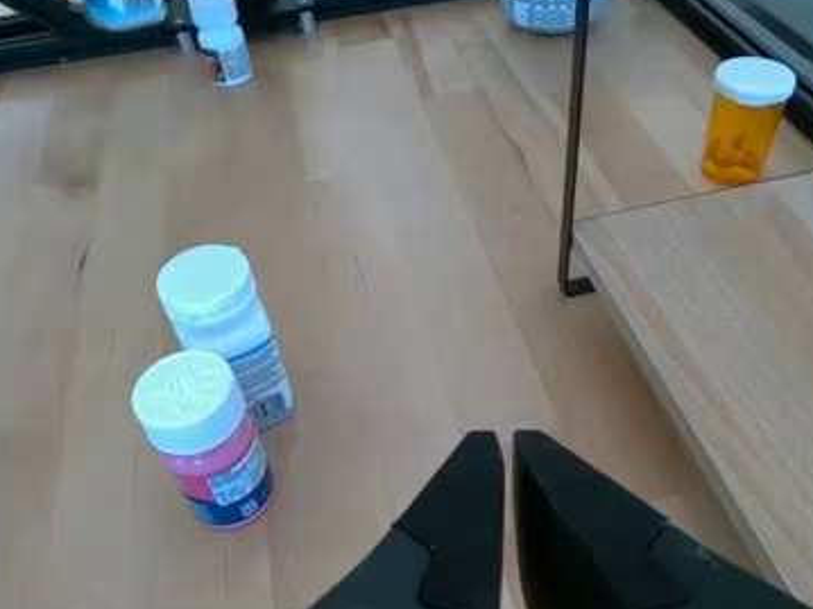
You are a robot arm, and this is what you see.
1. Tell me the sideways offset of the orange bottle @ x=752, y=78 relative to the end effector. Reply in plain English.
The lateral move that lines the hand up with the orange bottle @ x=752, y=78 is 0.167 metres right.
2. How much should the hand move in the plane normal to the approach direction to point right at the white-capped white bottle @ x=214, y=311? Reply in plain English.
Aligning the claw with the white-capped white bottle @ x=214, y=311 in the end effector's frame takes 0.104 metres left and 0.039 metres down.
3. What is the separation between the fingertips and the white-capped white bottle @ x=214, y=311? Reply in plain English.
Measured at the fingertips, my distance to the white-capped white bottle @ x=214, y=311 is 0.216 metres.
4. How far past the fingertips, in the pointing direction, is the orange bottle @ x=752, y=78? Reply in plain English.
The orange bottle @ x=752, y=78 lies ahead of the gripper tips, along the gripper axis, by 0.354 metres.
